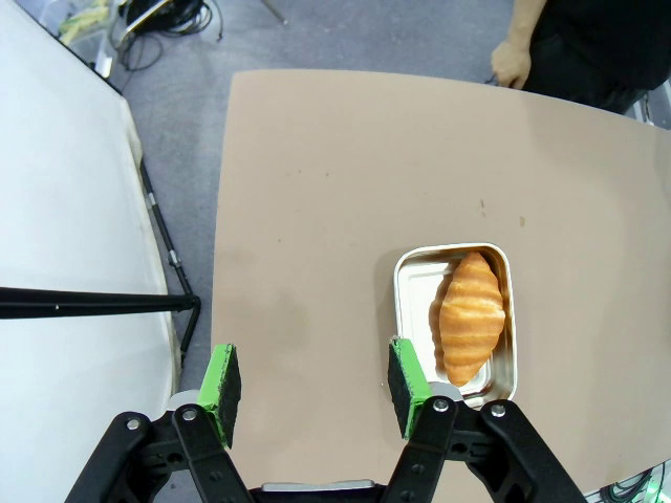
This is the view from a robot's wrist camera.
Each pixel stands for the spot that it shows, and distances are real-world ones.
* **range the spot at [458, 421] to the spot at [14, 364]:** 72.1 centimeters
* **z offset the spot at [384, 116] from the spot at [135, 419]:** 35.4 centimeters
* **the spot at [536, 387] or the spot at [195, 91] farther away:** the spot at [195, 91]
* **more remote of the spot at [14, 364] and the spot at [458, 421]:** the spot at [14, 364]
* **the spot at [180, 182] camera range:** 142.7 centimeters
* **distance the spot at [180, 182] to the spot at [135, 419]:** 148.1 centimeters
